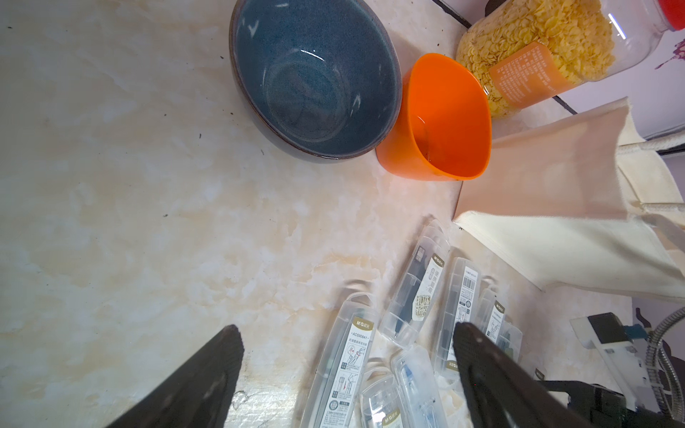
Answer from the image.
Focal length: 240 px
Operator: sideways and vertical correction to aim the gripper at the blue bowl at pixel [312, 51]? Report lengths in inches.
Robot: 1.2 inches left, then 4.3 inches up.
Operator: lateral delta fingertips to the canvas bag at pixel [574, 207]
Report lengths in inches.
Robot: 8.3 inches right.
Operator: By how much should the gripper move forward to bring its tips level with the canvas bag? Report lengths in inches.
Robot: Around 5.3 inches.
Operator: Please estimate how far the blue bowl lies ahead of the gripper tips along its pointing axis. Report lengths in inches.
Robot: Around 8.1 inches.
